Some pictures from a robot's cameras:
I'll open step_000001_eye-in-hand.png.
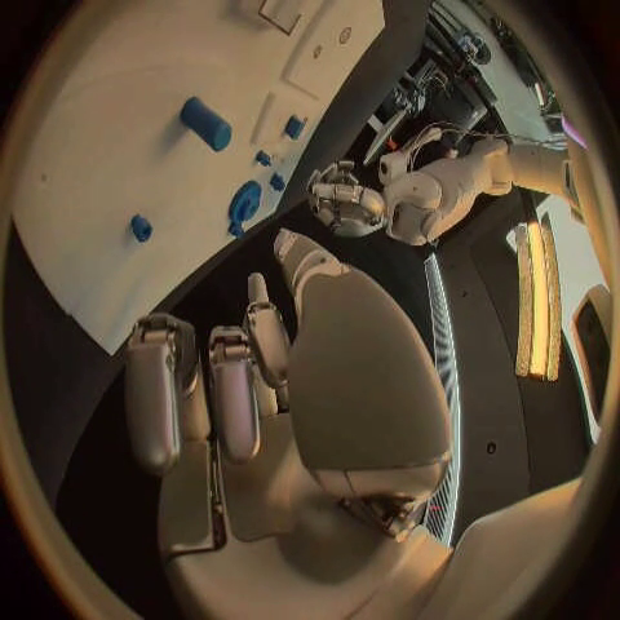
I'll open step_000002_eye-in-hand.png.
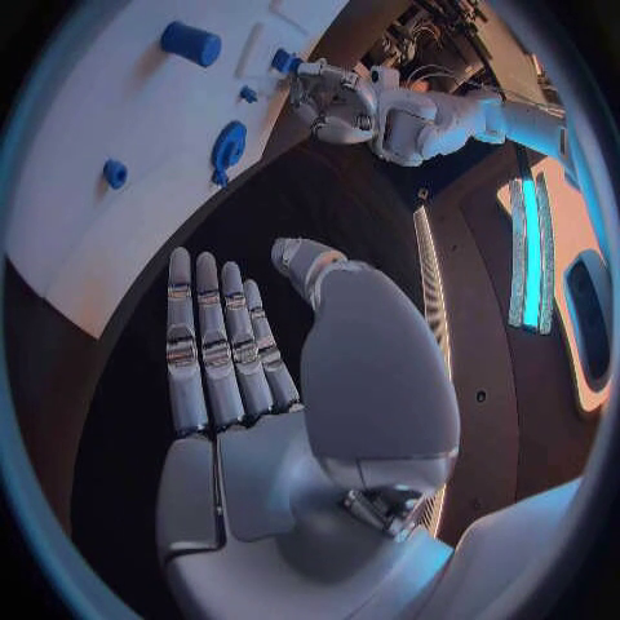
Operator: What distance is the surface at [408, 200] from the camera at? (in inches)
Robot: 80.7 inches
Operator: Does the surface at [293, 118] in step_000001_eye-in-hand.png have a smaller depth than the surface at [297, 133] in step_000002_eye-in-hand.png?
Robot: Yes
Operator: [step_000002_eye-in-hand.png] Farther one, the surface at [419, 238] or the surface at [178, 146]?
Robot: The surface at [419, 238]
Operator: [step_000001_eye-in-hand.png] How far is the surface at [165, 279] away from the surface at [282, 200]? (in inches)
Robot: 12.3 inches
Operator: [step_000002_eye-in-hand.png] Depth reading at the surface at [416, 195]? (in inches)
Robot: 77.9 inches
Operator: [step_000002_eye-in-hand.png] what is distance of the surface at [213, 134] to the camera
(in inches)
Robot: 5.8 inches
